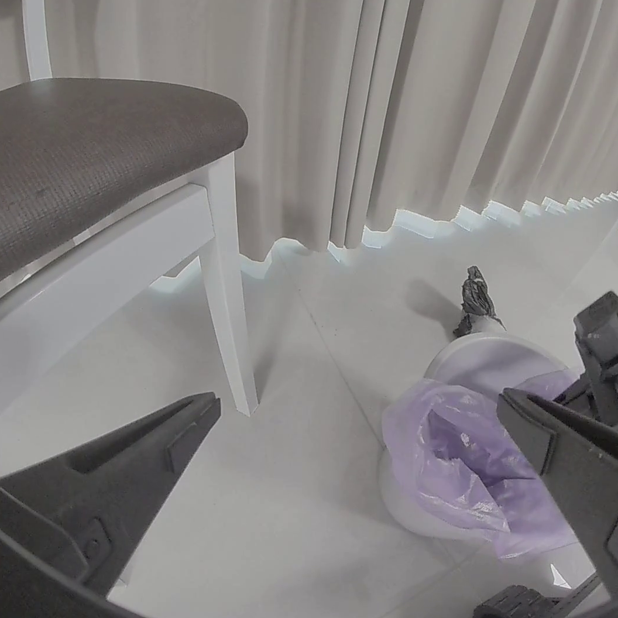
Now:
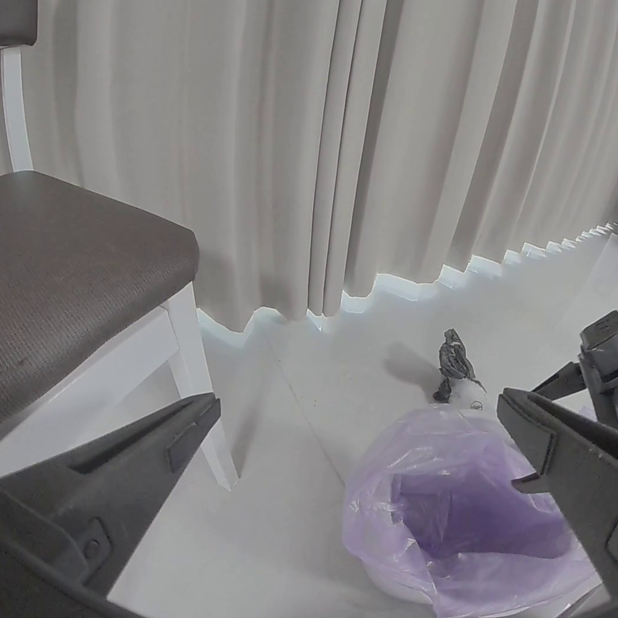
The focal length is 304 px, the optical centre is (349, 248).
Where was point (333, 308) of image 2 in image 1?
[355, 241]
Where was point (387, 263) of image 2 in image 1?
[407, 198]
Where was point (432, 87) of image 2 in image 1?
[466, 20]
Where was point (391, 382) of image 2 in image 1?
[411, 316]
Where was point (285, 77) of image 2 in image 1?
out of view
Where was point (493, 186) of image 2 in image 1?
[521, 130]
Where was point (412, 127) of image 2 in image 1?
[444, 59]
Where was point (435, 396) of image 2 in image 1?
[455, 333]
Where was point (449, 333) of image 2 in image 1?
[472, 269]
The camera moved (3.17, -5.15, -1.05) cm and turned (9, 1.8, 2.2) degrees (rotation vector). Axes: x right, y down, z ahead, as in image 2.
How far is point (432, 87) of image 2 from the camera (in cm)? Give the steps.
Same point in image 1: (466, 20)
Lens distortion: too large to triangulate
Depth ≈ 67.6 cm
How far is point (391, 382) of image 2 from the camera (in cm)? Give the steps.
Same point in image 1: (411, 316)
Lens distortion: too large to triangulate
Depth ≈ 64.0 cm
